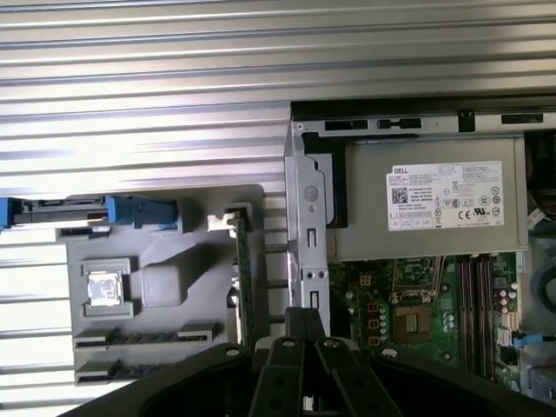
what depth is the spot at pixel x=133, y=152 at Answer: 37.7 centimeters
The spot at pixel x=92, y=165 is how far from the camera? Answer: 37.7 centimeters
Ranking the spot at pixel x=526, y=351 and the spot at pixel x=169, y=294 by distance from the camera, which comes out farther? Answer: the spot at pixel x=526, y=351
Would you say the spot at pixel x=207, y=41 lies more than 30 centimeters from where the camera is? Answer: yes
